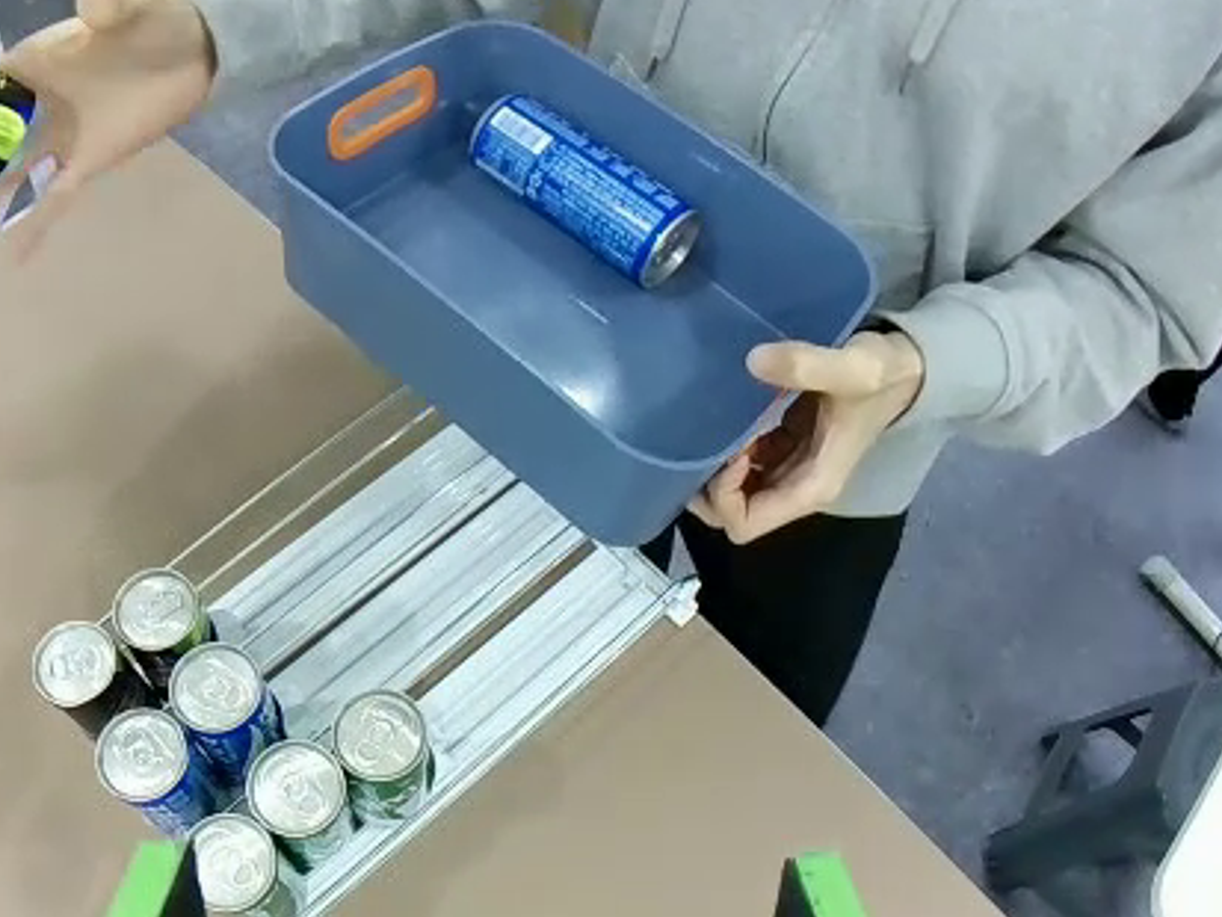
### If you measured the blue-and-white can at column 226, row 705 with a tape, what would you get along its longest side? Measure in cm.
Around 6.7 cm.

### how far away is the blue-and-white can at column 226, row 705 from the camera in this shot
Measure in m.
Around 0.559 m.

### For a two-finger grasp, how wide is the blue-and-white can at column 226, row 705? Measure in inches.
Around 1.8 in.

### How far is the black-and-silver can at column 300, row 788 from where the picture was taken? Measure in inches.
Around 21.5 in.

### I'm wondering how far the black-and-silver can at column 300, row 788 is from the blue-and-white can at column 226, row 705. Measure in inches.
Around 2.4 in.

